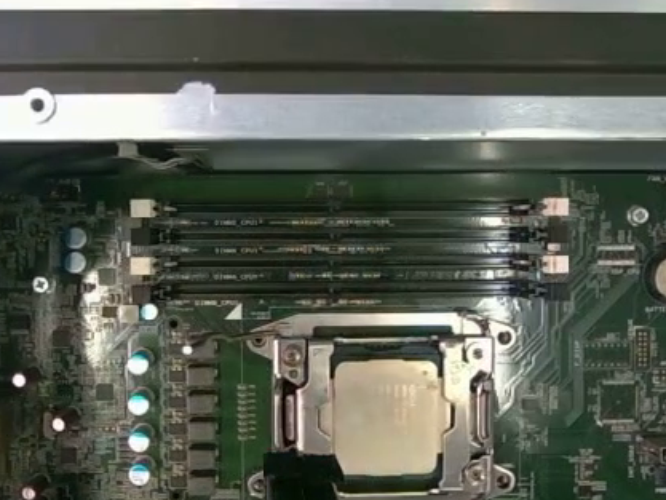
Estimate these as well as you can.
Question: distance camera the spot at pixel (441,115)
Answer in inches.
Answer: In this image, the depth of the spot at pixel (441,115) is roughly 3.7 inches.

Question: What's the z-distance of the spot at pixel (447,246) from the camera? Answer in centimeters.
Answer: The z-distance from the camera to the spot at pixel (447,246) is 24.9 centimeters.

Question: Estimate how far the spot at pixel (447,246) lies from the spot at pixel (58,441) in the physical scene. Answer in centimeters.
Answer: Measured in 3D, the distance from the spot at pixel (58,441) to the spot at pixel (447,246) is 16.8 centimeters.

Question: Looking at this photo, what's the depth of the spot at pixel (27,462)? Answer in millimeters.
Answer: The distance between the lens and the spot at pixel (27,462) is 234 millimeters.

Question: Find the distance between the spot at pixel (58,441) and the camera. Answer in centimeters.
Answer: The spot at pixel (58,441) is at a depth of 23.5 centimeters.

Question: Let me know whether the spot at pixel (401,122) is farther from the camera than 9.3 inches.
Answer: no

